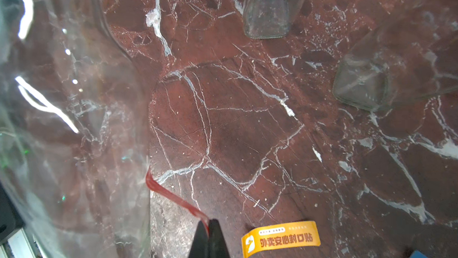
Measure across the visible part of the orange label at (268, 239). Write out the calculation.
True size ≈ 7.5 cm
Endpoints: (241, 245), (317, 231)
Size in pixels = √((317 − 241)² + (245 − 231)²) = 77 px
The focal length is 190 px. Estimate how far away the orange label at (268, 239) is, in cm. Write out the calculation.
Distance from the camera = focal length × true size / size in pixels = 190 × 7.5 / 77 = 18.5 cm
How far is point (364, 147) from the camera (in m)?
0.190
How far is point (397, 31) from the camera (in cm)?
20.3
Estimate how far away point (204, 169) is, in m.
0.207
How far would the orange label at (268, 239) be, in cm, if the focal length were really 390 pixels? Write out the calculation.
Distance from the camera = focal length × true size / size in pixels = 390 × 7.5 / 77 = 38.0 cm
